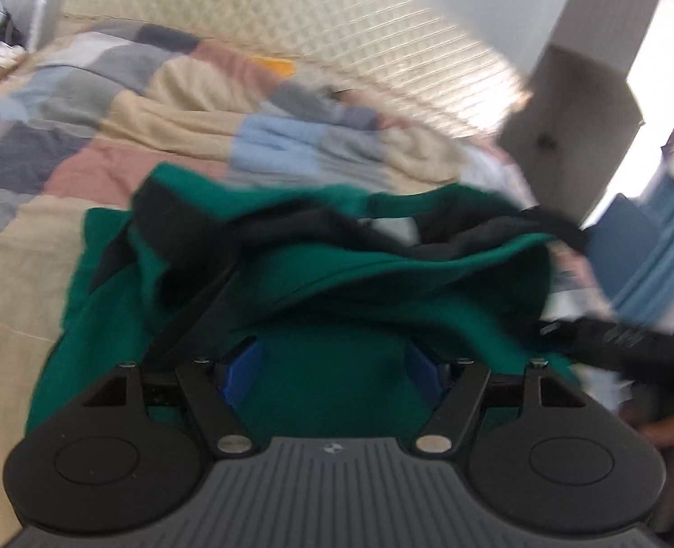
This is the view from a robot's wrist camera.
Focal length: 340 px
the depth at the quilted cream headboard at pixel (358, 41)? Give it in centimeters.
94.3
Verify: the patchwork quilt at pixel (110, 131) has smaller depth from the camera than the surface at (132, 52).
yes
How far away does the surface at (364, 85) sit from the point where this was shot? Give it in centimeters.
105.6
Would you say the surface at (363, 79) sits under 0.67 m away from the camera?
no
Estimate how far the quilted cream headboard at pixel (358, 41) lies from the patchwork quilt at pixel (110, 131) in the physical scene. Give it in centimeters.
86.6
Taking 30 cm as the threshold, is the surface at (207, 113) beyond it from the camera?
yes
